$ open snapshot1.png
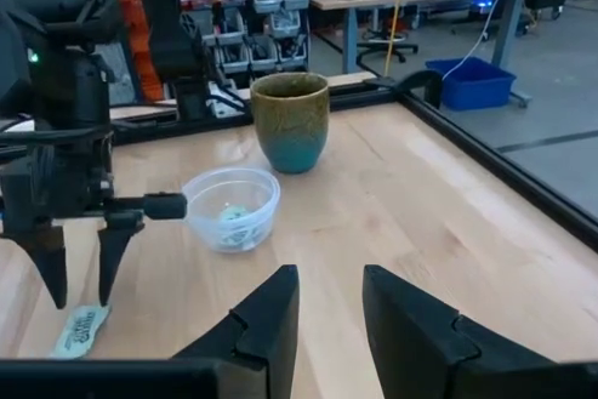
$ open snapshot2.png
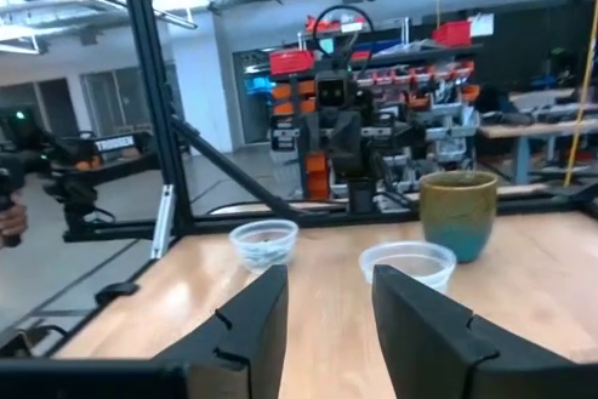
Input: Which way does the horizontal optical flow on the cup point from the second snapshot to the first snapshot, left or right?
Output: left
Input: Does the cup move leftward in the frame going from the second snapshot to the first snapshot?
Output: yes
